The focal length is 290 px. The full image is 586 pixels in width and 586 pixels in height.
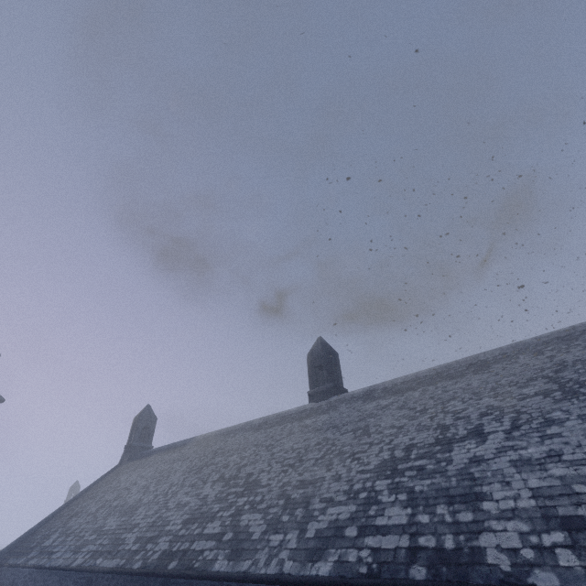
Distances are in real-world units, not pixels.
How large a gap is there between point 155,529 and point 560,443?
14.2 metres

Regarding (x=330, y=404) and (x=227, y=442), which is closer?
(x=330, y=404)

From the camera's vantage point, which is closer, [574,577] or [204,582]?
[574,577]

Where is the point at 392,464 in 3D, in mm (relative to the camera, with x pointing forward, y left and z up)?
(8805, -2985, -5159)

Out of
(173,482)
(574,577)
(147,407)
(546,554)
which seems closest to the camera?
(574,577)

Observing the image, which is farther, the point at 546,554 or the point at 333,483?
the point at 333,483

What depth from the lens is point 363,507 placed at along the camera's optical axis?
25.4ft

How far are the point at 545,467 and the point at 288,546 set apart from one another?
21.1 ft

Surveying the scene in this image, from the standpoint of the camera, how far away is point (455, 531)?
5996 mm

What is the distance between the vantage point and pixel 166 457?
2028cm

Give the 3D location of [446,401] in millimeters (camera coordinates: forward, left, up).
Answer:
(10641, -5570, -3940)

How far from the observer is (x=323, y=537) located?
745cm

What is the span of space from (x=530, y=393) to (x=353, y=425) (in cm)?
635

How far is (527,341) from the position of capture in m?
11.5

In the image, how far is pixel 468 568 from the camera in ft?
17.3

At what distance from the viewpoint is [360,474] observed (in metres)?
9.09

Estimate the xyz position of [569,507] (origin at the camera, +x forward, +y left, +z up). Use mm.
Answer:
(5395, -5083, -3953)

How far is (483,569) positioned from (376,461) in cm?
429

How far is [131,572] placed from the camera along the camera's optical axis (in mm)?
10070

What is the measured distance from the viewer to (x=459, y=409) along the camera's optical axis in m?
9.78

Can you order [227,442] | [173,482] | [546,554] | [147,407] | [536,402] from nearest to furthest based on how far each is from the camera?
[546,554]
[536,402]
[173,482]
[227,442]
[147,407]

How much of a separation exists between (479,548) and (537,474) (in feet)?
6.84

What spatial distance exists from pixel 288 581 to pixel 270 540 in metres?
1.54
